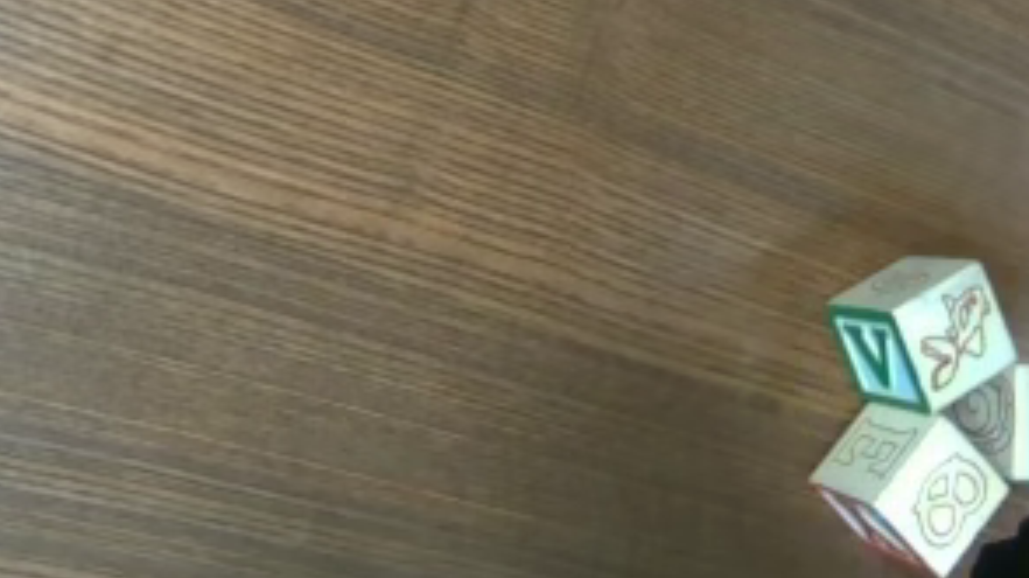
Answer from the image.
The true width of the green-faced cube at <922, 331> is 0.04 m.
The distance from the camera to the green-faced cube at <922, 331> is 0.28 m.
